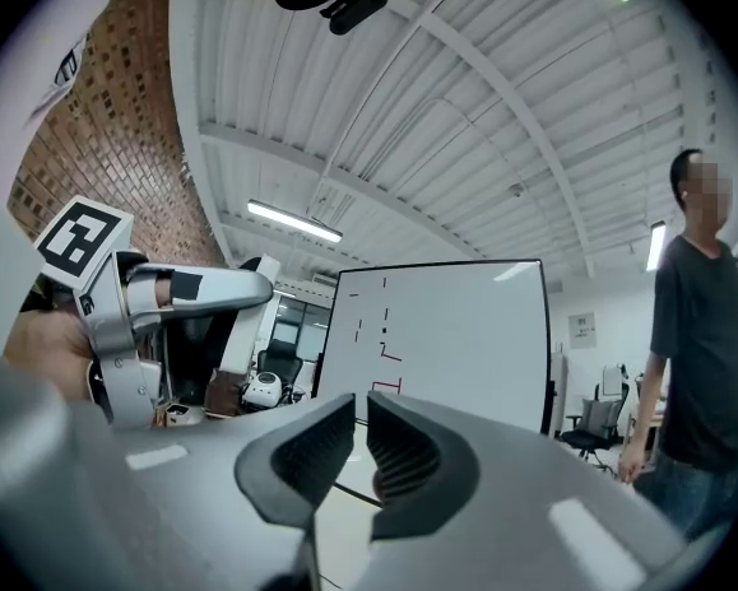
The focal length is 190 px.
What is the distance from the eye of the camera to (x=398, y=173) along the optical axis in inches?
71.98

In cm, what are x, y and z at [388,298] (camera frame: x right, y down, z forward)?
(11.0, 1.8, 110.3)

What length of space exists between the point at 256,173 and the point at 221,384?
2.509 meters

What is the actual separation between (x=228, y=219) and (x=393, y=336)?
3.435 meters

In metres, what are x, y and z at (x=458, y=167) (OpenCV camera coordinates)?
(0.889, -1.261, 1.610)

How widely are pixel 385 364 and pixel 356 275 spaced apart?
60.1cm

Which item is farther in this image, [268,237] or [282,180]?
[268,237]

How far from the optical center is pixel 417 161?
1639 mm

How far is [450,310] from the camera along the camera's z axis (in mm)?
923

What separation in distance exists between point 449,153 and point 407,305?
5.051 ft

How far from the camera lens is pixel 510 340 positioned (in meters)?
0.748

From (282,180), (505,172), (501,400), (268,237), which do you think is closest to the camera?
(501,400)

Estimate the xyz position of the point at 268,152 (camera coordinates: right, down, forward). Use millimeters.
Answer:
(-959, -1397, 1470)

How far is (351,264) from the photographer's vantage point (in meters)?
3.812

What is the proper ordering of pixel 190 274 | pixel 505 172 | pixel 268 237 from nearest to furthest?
pixel 190 274 < pixel 505 172 < pixel 268 237

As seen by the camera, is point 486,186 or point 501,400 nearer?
point 501,400

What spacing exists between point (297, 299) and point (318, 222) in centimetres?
261.9

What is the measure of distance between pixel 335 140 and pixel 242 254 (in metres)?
3.708

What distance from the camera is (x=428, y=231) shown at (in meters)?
2.358

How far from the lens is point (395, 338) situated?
1000mm

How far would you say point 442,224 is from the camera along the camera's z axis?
8.154ft

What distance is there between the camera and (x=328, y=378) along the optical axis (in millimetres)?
1088

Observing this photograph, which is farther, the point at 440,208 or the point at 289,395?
the point at 440,208
